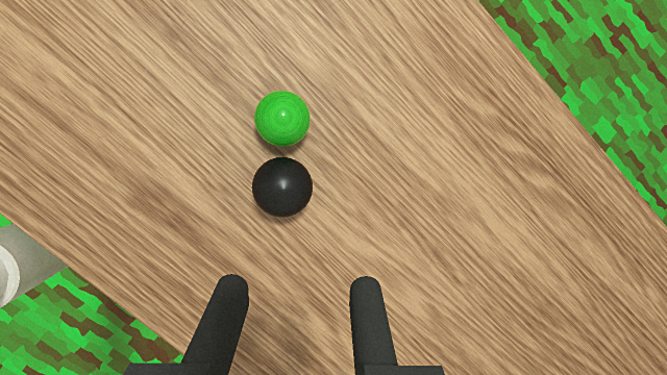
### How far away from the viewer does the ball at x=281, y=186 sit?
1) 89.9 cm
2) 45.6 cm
2

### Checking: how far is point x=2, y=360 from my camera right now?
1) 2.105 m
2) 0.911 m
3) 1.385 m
3

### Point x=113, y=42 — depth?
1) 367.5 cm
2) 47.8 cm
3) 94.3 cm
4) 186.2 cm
2

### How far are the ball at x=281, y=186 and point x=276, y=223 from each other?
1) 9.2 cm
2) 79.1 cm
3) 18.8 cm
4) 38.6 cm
1

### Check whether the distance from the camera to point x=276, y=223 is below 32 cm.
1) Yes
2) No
2

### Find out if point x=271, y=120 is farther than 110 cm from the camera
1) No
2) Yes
1

